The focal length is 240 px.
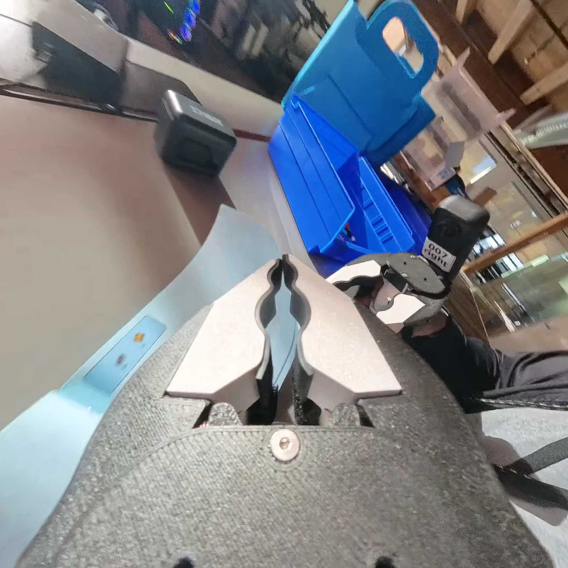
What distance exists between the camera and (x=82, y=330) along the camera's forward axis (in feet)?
0.49

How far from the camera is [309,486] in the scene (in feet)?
0.15

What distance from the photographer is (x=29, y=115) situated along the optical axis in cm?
19.9

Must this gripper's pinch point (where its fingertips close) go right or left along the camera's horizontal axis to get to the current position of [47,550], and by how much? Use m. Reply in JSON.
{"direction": "left", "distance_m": 0.041}

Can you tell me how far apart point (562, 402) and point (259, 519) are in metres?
0.43

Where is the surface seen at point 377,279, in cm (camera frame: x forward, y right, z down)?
(27.8, 11.0, -0.5)

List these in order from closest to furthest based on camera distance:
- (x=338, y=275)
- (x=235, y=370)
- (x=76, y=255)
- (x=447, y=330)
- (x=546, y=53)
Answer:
(x=235, y=370), (x=76, y=255), (x=338, y=275), (x=447, y=330), (x=546, y=53)

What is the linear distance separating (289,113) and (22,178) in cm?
39.7

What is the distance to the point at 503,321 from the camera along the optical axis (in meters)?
4.58

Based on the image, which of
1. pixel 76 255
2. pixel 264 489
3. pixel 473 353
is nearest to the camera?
pixel 264 489

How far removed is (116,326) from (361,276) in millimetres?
235

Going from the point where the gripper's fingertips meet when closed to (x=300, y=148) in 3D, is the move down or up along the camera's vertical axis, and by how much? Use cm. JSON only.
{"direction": "up", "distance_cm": 21.3}

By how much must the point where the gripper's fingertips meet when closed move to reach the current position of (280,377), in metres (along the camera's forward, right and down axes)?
(0.073, -0.003, 0.105)

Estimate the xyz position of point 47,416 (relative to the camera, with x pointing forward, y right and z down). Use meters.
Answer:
(0.104, -0.103, 0.058)

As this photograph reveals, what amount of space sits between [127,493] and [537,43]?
25.180 feet

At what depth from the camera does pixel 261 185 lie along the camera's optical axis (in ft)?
1.30

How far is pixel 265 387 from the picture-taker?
0.671ft

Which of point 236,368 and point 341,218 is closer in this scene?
point 236,368

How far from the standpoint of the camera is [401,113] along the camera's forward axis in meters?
0.57

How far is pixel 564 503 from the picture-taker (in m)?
0.21

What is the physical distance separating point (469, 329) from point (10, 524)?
16.770 ft

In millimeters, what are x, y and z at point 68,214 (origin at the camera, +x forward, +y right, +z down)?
(179, -162, -52)

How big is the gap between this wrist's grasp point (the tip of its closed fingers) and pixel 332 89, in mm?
667

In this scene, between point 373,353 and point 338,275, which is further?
point 338,275

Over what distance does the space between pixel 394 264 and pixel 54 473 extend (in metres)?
0.31

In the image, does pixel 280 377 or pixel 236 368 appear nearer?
pixel 236 368

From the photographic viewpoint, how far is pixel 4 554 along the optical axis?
0.09 m
